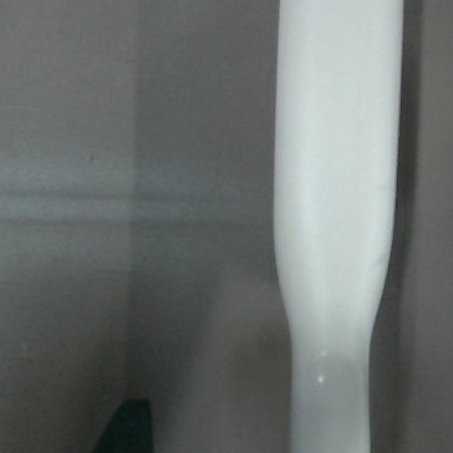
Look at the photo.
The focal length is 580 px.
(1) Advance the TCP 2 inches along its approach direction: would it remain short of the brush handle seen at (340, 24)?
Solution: no
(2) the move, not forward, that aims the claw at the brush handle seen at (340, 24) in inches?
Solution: 0.1 inches to the right and 4.3 inches up should do it.
